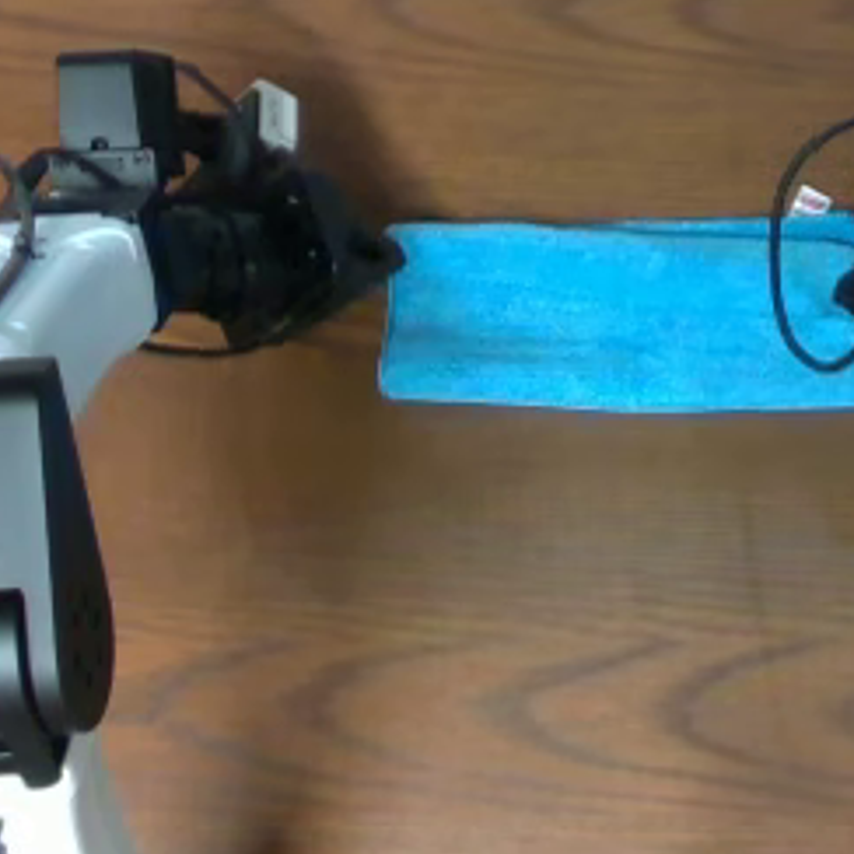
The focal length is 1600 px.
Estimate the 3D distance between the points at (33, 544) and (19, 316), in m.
0.113
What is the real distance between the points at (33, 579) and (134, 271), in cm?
21.0
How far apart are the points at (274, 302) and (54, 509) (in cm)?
35.6
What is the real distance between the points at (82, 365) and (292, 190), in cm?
25.5
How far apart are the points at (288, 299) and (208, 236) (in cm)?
6.5
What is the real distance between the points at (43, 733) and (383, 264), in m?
0.450
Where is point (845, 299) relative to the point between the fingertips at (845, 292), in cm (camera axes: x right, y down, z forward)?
-0.2, 0.5, -1.4
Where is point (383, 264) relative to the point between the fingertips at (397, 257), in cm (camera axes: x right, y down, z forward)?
-0.5, 0.7, -2.2
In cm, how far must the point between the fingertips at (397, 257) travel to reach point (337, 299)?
8.5
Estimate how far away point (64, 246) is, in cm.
65.1
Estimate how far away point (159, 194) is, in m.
0.727
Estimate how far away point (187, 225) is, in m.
0.753
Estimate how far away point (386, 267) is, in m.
0.926
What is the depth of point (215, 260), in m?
0.811
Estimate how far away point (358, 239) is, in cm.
92.0
